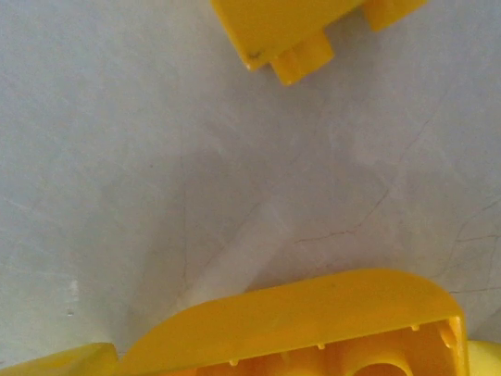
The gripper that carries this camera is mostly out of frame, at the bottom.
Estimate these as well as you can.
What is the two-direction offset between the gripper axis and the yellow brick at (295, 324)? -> 1 millimetre to the right; 24 millimetres up
